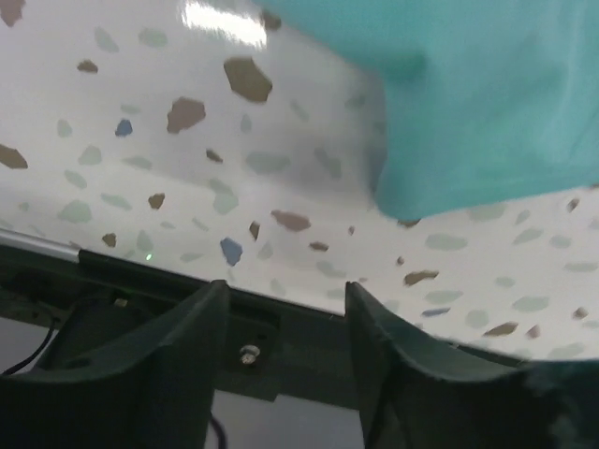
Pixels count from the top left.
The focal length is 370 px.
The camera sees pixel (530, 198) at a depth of 16.8 cm.
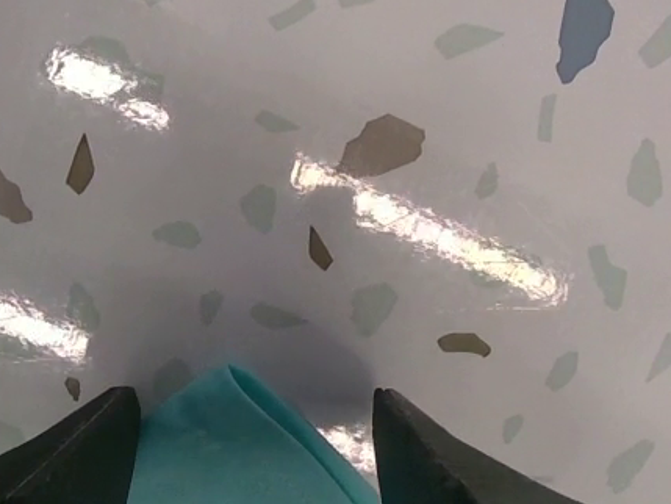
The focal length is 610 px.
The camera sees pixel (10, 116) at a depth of 12.9 cm.
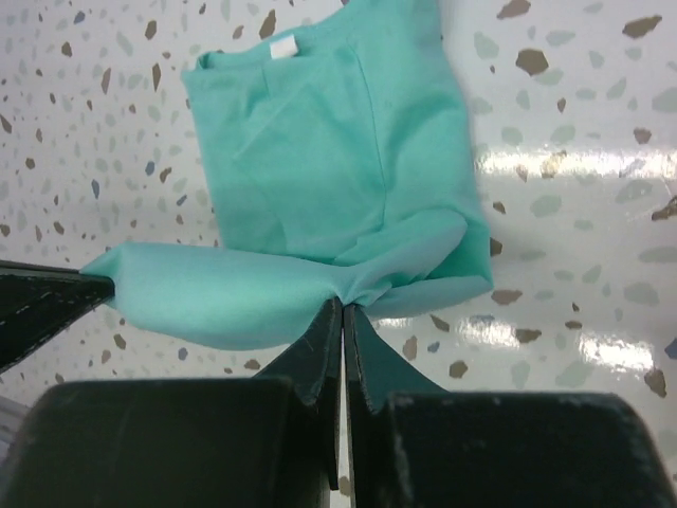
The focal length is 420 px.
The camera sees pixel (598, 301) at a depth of 27.5 cm.
